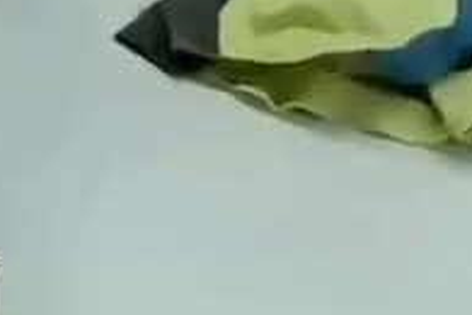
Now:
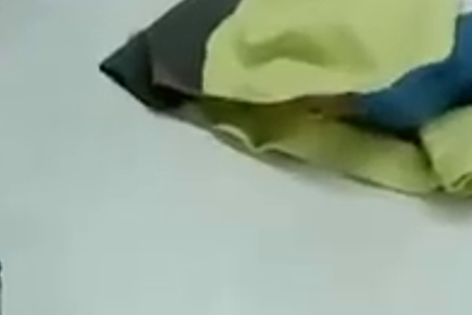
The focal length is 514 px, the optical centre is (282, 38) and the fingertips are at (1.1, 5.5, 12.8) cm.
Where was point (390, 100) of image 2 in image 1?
[401, 60]
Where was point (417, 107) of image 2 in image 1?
[425, 68]
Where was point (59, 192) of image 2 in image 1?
[79, 153]
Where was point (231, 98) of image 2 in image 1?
[248, 60]
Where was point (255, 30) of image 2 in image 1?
[265, 2]
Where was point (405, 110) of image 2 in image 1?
[414, 70]
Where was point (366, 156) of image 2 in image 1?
[380, 112]
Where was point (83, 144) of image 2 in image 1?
[96, 109]
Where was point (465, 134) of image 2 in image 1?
[471, 91]
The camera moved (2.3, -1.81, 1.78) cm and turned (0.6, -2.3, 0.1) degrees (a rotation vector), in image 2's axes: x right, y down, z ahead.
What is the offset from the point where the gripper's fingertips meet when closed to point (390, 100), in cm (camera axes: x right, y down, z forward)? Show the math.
Same point in image 1: (401, 60)
Lens distortion: small
With the camera's turn undone = (401, 60) rotated by (-0.6, 2.3, -0.1) degrees = (423, 65)
Shift in y = 65 - 100 = -35 px
Pixels from centre = 65 - 38 = 27 px
Depth = (focal length × move down - pixels from centre × move ahead) / shift = (514 × (-1.81) - 27 × 1.78) / (-35) = (-930.34 - 48.06) / (-35) = -978.4 / (-35) = 28.0 cm
Right of the camera ≈ 6.0 cm
Down from the camera ≈ 3.5 cm
From the fingertips = (right, down, depth) - fingertips = (6.0, 3.5, 28.0) - (1.1, 5.5, 12.8) = (4.9, -2.0, 15.2) cm
Between the fingers? no
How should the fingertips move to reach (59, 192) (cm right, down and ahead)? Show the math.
Same point in image 1: (79, 153)
Lens distortion: too large to triangulate
Depth by eye ≈ 26.7 cm
Right of the camera ≈ -12.9 cm
Down from the camera ≈ 8.9 cm
From the fingertips = (right, down, depth) - fingertips = (-12.9, 8.9, 26.7) - (1.1, 5.5, 12.8) = (-14.0, 3.4, 13.9) cm
Between the fingers? no
